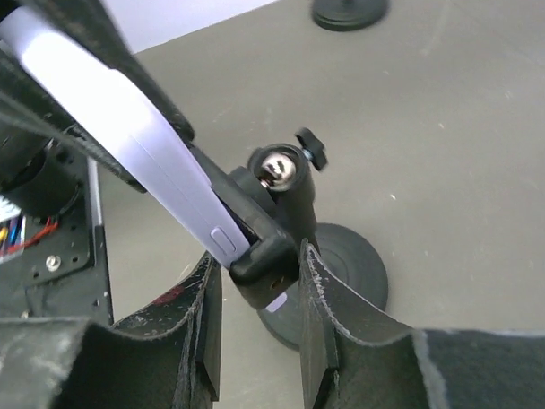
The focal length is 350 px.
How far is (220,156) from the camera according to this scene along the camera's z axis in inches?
15.81

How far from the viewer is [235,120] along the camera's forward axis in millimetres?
429

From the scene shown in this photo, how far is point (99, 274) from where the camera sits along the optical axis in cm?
34.2

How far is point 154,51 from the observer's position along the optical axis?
0.542m

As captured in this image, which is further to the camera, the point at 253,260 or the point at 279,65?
the point at 279,65

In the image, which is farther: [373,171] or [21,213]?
[21,213]

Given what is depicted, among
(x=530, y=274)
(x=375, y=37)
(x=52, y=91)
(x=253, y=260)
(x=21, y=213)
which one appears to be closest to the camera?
(x=52, y=91)

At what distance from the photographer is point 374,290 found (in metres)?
0.279

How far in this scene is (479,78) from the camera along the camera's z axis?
1.316ft

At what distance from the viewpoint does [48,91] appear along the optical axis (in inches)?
3.02

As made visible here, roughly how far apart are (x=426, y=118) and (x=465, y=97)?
5.5 cm

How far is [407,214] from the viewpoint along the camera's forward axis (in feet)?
1.065

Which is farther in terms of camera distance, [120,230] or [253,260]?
[120,230]

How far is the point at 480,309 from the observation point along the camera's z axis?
0.271 m

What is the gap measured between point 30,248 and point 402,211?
1.236 feet

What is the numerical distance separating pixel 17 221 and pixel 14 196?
2.87 inches

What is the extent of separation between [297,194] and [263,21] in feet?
1.558

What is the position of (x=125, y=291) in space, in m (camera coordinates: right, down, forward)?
(-0.139, 0.082, 0.330)

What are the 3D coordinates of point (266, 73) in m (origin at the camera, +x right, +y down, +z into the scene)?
(-0.008, -0.175, 0.468)

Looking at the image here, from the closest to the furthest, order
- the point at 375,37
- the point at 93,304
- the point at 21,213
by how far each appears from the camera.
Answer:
the point at 93,304 → the point at 21,213 → the point at 375,37

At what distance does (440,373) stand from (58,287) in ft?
1.270

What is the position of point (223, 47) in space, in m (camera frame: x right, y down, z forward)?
(-0.072, -0.232, 0.517)

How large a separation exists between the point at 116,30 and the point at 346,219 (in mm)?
273
